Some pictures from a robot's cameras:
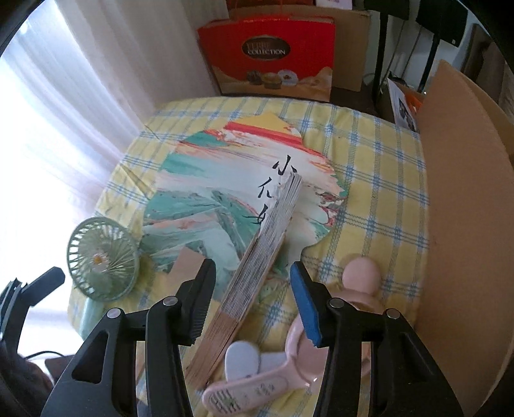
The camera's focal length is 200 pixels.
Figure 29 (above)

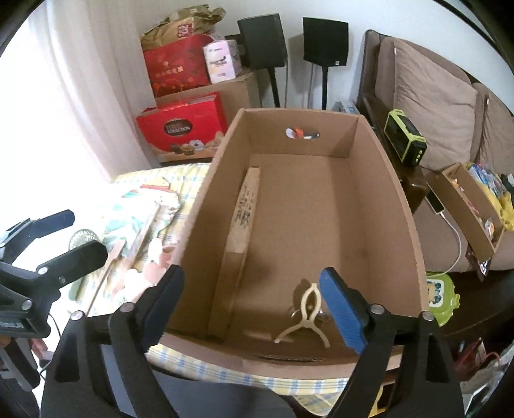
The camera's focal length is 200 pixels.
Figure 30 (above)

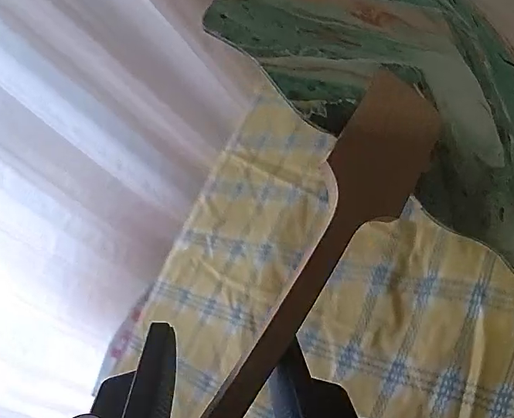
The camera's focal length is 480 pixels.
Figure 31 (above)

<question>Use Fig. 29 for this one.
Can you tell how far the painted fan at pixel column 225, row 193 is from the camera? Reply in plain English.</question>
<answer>Somewhere near 18.2 centimetres.</answer>
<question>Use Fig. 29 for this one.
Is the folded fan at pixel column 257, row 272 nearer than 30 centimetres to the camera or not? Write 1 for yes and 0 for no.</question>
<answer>1</answer>
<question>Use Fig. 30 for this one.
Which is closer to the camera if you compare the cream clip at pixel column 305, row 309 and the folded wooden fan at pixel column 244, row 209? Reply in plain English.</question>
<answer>Pretty sure it's the cream clip.</answer>
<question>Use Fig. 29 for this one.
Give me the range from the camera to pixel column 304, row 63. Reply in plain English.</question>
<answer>The camera is 36.0 centimetres from pixel column 304, row 63.</answer>
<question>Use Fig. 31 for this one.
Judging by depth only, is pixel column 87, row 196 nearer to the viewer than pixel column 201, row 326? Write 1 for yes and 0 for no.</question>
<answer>0</answer>
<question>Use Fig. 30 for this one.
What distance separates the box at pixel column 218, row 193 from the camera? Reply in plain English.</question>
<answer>25.2 centimetres, roughly.</answer>
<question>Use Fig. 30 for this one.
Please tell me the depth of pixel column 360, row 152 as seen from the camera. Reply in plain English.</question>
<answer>About 30.9 centimetres from the camera.</answer>
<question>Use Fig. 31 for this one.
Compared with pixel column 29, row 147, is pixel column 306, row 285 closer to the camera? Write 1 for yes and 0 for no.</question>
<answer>1</answer>
